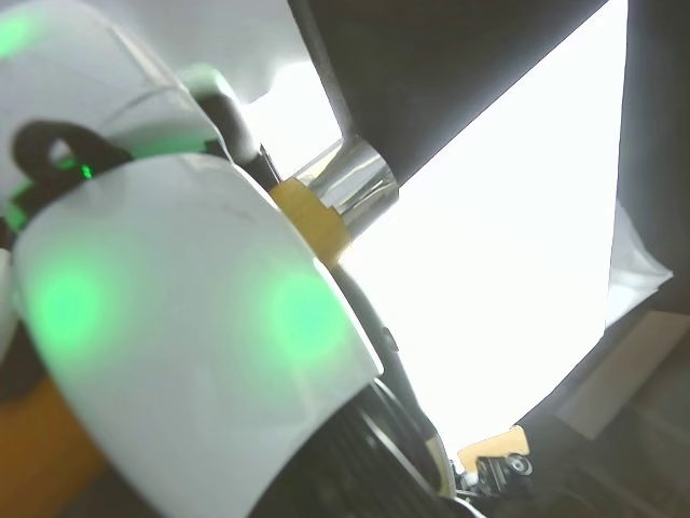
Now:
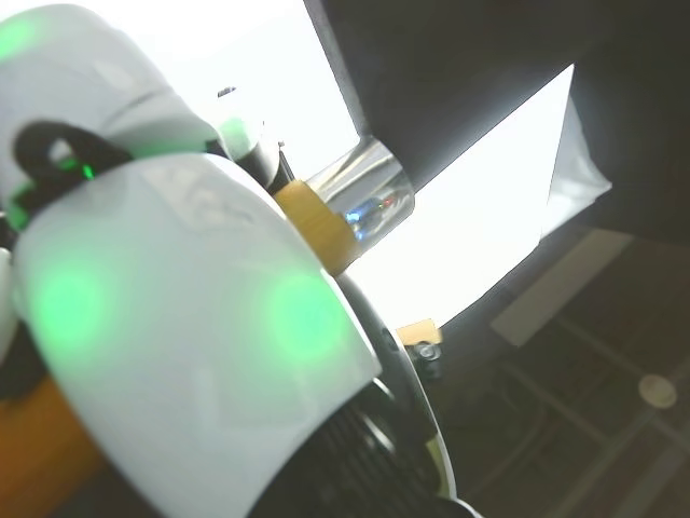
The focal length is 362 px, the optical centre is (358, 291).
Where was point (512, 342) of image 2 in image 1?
[584, 434]
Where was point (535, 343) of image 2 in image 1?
[610, 435]
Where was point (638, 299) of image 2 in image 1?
out of view
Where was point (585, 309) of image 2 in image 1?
[664, 394]
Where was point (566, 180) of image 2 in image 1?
[624, 272]
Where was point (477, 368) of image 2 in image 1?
[546, 465]
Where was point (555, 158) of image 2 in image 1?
[610, 253]
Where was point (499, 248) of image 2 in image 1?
[565, 343]
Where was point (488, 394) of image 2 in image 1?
[564, 496]
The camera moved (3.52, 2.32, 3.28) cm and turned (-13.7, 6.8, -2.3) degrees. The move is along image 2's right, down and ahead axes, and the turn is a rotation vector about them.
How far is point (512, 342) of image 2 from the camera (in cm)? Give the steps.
In image 1: (584, 434)
Lens distortion: too large to triangulate
Depth ≈ 193.6 cm
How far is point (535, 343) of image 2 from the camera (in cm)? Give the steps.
In image 1: (610, 435)
Lens distortion: too large to triangulate
Depth ≈ 196.3 cm
